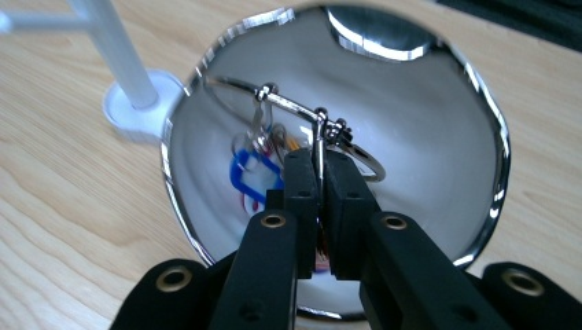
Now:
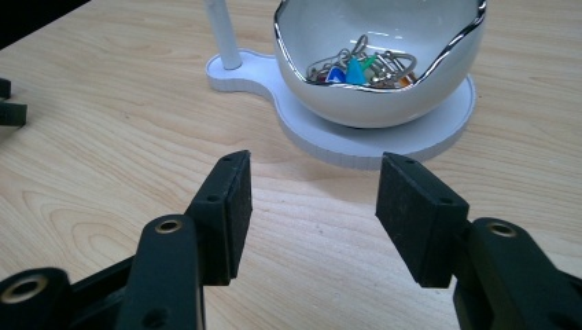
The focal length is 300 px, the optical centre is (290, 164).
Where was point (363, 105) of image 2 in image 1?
hidden
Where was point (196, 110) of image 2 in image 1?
[85, 168]
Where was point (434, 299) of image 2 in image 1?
out of view
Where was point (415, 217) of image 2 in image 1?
on the gripper
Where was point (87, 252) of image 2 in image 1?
out of view
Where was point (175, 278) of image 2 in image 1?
on the gripper
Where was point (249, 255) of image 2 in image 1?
out of view
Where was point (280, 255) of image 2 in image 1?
out of view
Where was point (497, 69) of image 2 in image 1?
hidden
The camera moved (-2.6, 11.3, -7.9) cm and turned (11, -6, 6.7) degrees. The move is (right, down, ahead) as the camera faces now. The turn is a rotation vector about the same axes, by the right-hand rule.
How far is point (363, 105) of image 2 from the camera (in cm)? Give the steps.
Match in image 1: hidden, so can't triangulate
Depth ≈ 17.9 cm
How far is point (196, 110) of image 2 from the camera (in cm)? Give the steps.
Match in image 1: (85, 168)
Lens distortion: small
Without the rotation = (85, 168) rotated by (-11, 6, -6.7) degrees = (128, 246)
Disparity in y = 246 − 110 = 136 px
Pixels from centre = 246 − 164 = 82 px
Depth = (focal length × move down − pixels from centre × move ahead) / disparity = (300 × 11.3 − 82 × (-7.9)) / 136 = (3390 − (-647.8)) / 136 = 4037.8 / 136 = 29.7 cm
